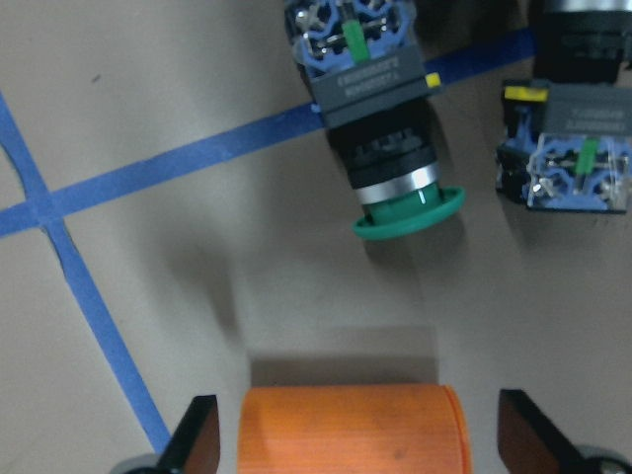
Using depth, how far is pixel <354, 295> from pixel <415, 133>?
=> about 7.2 centimeters
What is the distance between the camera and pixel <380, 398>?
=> about 16.9 centimeters
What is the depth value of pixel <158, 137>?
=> about 16.5 centimeters
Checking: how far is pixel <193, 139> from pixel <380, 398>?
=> about 11.7 centimeters
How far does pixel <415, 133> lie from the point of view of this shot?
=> about 13.8 centimeters
